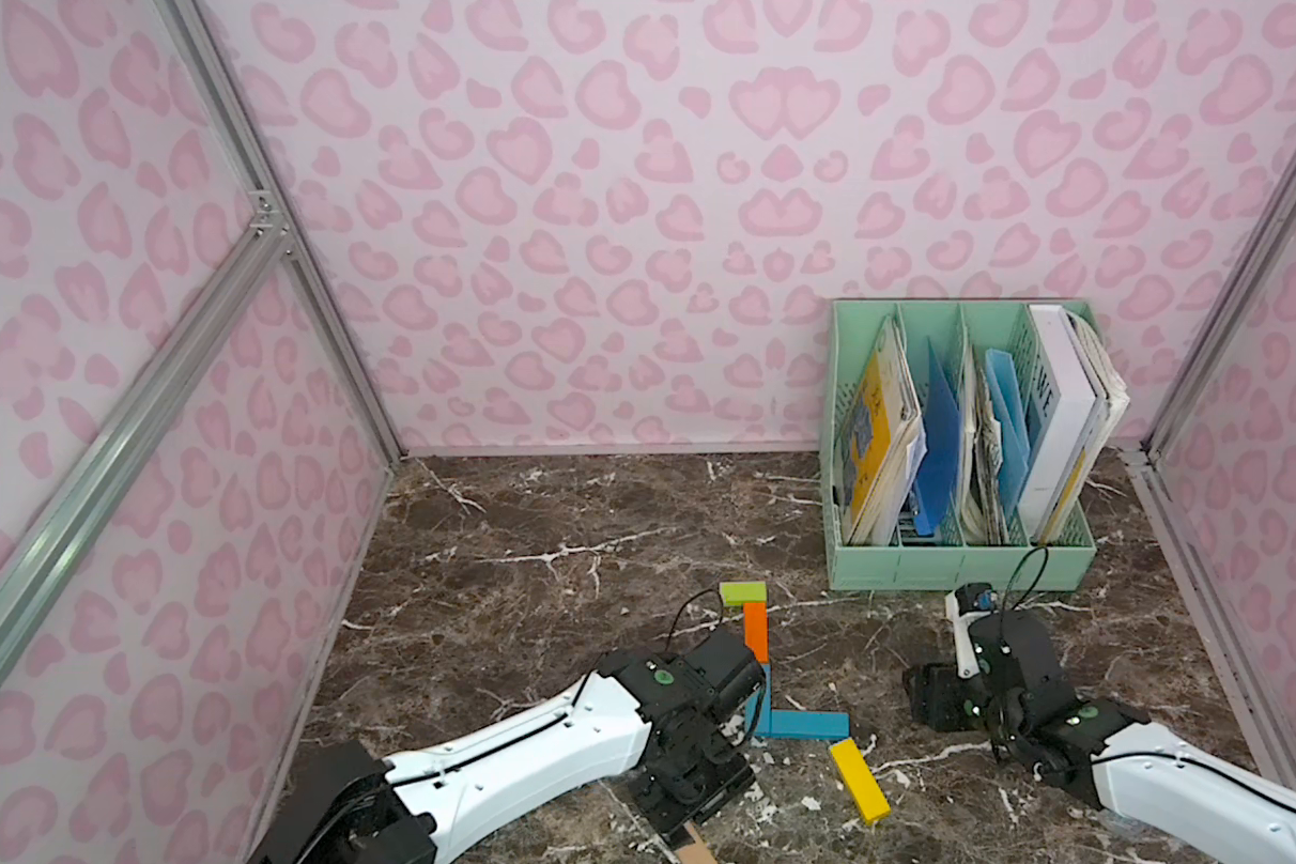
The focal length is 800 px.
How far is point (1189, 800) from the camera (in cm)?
54.0
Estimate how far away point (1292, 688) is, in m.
0.996
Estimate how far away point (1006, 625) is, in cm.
69.7
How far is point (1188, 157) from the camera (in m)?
0.932
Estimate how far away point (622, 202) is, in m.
0.978
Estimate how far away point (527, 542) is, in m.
1.130
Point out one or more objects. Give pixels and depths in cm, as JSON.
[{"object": "white printed paper document", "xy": [880, 472], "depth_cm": 97.8}, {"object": "stack of magazines", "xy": [981, 510], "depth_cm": 102.8}, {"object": "thin booklets right compartment", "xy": [1081, 476], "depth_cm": 99.2}, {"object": "mint green file organizer", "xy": [960, 446], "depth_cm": 95.8}, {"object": "blue plastic folder", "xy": [934, 510], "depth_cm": 114.4}, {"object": "white thick book", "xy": [1073, 445], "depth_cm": 96.7}]
